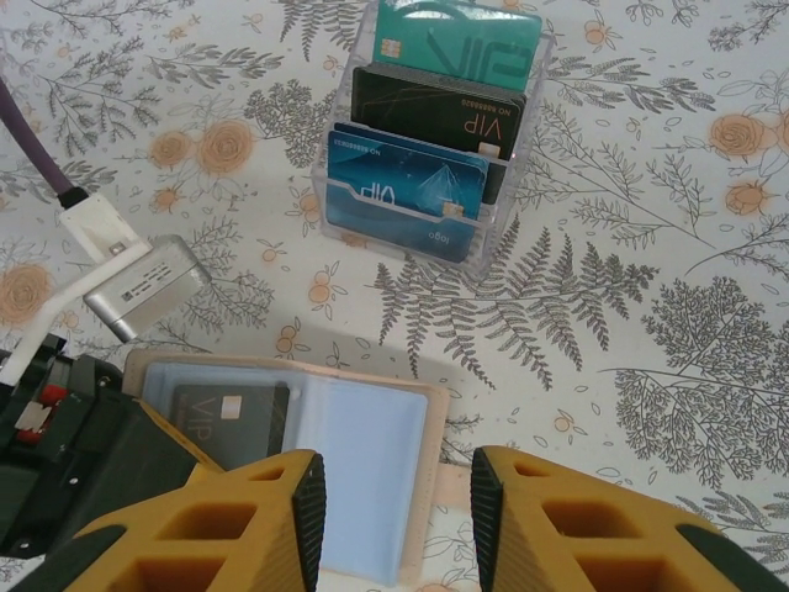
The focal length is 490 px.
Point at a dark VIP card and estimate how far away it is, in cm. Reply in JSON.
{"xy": [448, 111], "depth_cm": 24.9}
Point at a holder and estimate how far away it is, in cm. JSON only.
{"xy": [450, 239], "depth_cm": 26.4}
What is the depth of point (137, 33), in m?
0.370
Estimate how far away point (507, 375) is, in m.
0.268
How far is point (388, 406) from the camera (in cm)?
26.7
